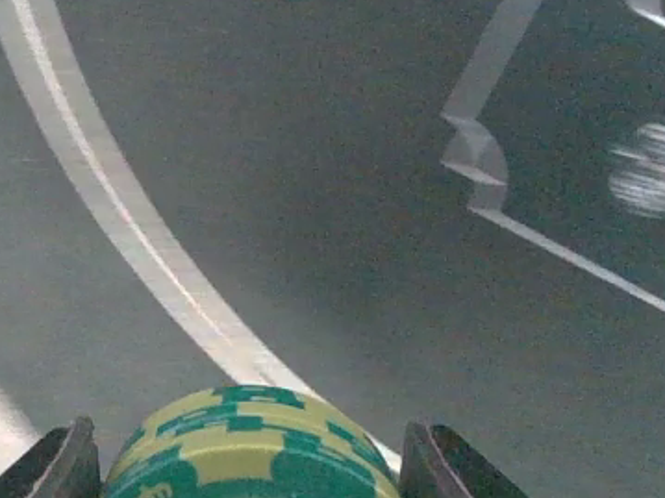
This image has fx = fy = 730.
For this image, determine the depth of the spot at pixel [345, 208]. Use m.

0.152 m

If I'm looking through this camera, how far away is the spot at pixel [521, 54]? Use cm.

15.0 cm

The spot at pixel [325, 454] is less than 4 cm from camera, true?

No

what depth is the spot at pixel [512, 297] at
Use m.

0.159 m

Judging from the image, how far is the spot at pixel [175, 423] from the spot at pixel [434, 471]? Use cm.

2.9 cm

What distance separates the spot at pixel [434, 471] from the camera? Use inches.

3.2 in

